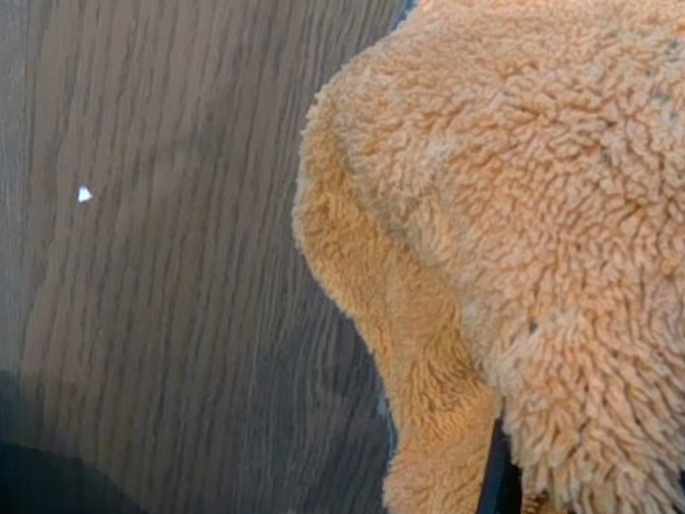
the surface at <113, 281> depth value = 49.4 cm
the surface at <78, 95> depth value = 46.3 cm
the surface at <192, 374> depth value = 50.2 cm
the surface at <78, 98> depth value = 46.4 cm
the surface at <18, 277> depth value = 50.6 cm
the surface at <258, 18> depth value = 43.0 cm
